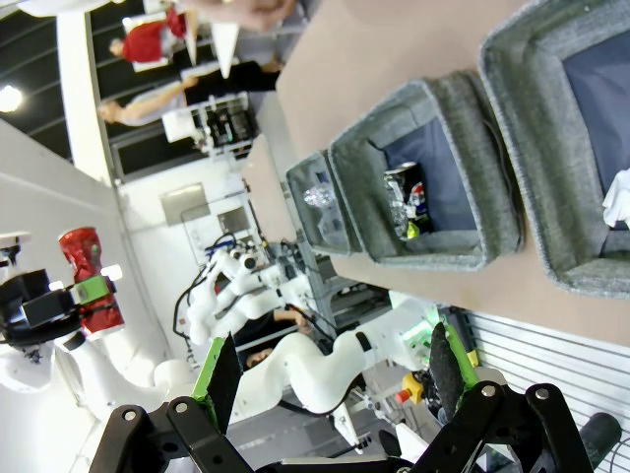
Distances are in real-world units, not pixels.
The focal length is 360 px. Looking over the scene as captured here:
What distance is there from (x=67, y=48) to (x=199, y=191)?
3323mm

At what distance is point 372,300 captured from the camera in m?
2.28

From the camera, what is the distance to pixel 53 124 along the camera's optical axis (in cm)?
422.5

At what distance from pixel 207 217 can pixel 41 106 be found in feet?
11.04

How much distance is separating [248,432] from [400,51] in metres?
4.29

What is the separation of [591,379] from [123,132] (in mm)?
6548

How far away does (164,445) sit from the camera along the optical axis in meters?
0.09

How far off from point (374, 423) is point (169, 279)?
4828mm

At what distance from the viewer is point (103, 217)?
4652 mm

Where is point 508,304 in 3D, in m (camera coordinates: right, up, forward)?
(0.262, -0.078, 0.431)

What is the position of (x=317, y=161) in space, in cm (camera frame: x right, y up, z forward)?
(1.1, 20.7, 86.6)

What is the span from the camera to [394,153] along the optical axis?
0.57m

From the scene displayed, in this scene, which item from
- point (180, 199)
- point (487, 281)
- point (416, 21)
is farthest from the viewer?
point (180, 199)

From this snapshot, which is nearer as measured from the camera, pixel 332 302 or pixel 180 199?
pixel 332 302

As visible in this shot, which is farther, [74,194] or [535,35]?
[74,194]

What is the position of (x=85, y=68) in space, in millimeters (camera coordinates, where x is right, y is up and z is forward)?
(-3441, 2676, 4198)

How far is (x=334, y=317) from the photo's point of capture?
195.2 cm

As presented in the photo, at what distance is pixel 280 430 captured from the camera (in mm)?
3788

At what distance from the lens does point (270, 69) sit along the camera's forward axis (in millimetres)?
3098

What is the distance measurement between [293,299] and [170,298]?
448.5 cm

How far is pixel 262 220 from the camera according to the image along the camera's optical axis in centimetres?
248.1

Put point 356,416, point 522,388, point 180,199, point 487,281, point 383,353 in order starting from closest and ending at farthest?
point 487,281
point 522,388
point 383,353
point 356,416
point 180,199

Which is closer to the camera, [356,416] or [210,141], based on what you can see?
[356,416]
